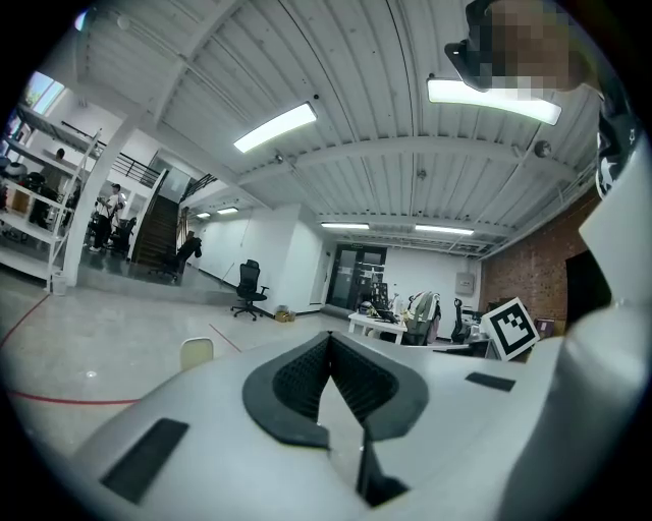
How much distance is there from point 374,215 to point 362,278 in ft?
7.698

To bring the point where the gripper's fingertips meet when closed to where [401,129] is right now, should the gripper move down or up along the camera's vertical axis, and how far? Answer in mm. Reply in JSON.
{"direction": "up", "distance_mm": 1570}

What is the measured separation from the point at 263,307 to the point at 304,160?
10.172ft

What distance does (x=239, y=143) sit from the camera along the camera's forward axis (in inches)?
59.58

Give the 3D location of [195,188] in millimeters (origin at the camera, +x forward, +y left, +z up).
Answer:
(4849, 5388, 2939)

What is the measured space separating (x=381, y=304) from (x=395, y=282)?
3431mm

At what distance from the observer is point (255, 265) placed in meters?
3.235

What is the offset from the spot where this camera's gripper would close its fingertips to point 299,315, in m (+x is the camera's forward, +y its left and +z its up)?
(3.907, 0.747, -1.482)

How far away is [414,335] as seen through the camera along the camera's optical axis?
170.1cm

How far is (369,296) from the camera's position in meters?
1.756

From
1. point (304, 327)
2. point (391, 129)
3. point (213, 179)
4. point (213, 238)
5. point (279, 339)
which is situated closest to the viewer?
point (391, 129)

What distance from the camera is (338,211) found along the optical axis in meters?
3.696

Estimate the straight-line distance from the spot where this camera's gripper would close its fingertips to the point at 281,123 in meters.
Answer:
1.865

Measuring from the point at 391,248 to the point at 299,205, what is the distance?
3229mm

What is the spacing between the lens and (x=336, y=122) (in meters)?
1.467

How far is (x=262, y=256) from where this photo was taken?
145.31 inches

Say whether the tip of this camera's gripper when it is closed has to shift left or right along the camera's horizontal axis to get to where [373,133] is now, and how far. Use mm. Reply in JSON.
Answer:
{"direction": "right", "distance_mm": 563}

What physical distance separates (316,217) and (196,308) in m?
3.541

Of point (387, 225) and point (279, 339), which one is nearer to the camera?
point (279, 339)

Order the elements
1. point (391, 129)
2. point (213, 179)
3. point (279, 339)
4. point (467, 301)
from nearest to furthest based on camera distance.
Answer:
point (391, 129)
point (279, 339)
point (467, 301)
point (213, 179)

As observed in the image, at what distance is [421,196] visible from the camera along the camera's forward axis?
240.5 centimetres

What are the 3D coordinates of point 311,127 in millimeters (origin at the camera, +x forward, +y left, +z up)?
(1591, 189, 1684)

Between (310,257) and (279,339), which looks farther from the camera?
(310,257)

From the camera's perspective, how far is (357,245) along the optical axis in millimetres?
5380

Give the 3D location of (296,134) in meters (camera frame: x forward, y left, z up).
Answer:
(1.731, 0.396, 1.707)

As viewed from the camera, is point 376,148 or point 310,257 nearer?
point 376,148

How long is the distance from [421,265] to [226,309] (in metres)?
5.343
